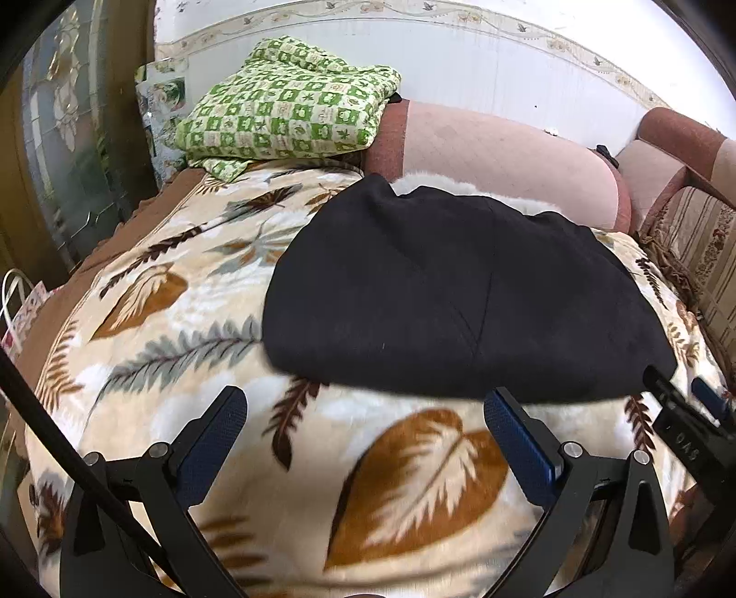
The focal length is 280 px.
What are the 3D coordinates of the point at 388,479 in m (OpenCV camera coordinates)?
(0.016, 0.124, 0.177)

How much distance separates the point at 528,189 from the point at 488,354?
22.21 inches

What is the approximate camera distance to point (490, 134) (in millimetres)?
536

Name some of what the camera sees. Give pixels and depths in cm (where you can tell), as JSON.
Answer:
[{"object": "large black garment", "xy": [459, 298], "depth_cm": 20.3}, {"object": "pink bolster", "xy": [501, 156], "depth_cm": 53.7}, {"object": "glass door", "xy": [69, 151]}, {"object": "leaf-patterned blanket", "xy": [405, 469], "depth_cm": 18.3}, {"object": "green checked folded quilt", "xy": [290, 120], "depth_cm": 47.6}, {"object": "paper bag", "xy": [22, 313]}]

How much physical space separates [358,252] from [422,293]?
73 millimetres

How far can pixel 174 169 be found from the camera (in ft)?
2.367

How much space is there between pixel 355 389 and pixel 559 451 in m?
0.186

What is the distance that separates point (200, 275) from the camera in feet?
1.061

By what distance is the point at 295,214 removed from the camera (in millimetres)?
460

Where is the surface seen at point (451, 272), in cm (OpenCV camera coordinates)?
(6.7, -2.7, 21.4)

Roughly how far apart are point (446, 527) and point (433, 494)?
2.9 cm

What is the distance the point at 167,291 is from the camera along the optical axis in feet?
0.925

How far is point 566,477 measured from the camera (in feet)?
0.170

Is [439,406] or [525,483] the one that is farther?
[439,406]

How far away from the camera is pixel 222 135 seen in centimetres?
50.4

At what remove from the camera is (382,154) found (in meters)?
0.584

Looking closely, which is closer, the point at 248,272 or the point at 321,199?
the point at 248,272

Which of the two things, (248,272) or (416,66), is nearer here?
(248,272)
